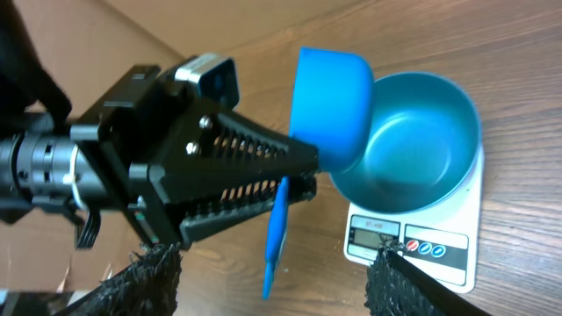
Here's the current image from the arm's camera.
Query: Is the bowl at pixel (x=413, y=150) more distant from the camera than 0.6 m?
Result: no
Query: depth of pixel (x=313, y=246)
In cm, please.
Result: Around 45 cm.
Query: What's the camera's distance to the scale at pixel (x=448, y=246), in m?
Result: The scale at pixel (x=448, y=246) sits about 0.32 m away.
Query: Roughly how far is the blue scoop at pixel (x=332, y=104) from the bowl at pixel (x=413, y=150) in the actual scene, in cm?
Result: It's about 25 cm.
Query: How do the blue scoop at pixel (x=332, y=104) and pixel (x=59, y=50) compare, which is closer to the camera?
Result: The blue scoop at pixel (x=332, y=104) sits closer.
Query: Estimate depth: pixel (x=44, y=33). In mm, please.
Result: About 684 mm from the camera.
